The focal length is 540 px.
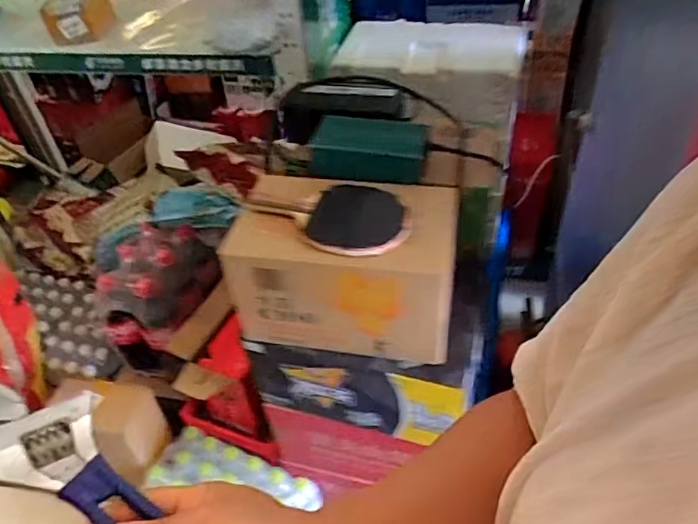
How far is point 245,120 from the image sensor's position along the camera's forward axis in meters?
2.311

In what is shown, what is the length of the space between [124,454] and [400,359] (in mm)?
791

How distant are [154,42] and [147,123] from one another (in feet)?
4.603

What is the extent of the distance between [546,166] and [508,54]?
1.403 feet

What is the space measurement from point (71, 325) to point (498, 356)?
126.6 cm

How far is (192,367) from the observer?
3.897 ft

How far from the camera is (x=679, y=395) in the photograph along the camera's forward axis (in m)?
0.219

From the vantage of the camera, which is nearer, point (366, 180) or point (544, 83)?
point (366, 180)

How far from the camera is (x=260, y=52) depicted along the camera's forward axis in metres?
1.111

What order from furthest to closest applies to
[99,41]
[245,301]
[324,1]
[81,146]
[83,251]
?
[81,146]
[83,251]
[99,41]
[324,1]
[245,301]

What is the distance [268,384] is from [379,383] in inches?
9.21

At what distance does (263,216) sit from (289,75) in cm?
46.7

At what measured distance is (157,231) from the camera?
4.529ft

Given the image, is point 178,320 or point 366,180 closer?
point 366,180

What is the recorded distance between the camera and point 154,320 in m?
1.339

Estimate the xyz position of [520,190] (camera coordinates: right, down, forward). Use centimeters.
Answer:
(50.4, -21.0, 158.4)

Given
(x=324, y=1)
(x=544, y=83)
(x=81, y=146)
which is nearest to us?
(x=324, y=1)

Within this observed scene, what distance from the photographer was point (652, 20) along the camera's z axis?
3.685ft

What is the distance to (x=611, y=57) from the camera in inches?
45.18

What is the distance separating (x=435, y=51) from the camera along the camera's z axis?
128.0cm

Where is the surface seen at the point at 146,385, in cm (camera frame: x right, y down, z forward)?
(-53.5, 32.6, 142.1)

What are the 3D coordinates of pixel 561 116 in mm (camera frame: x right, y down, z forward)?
(675, -461, 1712)

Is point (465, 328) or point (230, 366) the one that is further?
point (230, 366)
